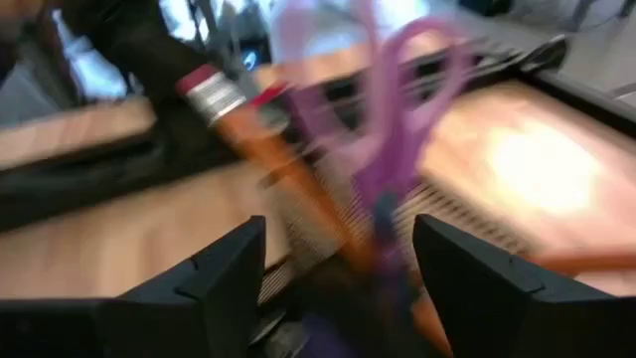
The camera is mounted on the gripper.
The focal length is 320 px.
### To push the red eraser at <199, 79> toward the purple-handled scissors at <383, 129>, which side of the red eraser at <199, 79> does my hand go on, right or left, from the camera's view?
Left

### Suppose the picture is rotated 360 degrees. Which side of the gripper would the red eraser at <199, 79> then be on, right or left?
Left

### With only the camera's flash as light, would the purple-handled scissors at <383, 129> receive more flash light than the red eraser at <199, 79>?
Yes

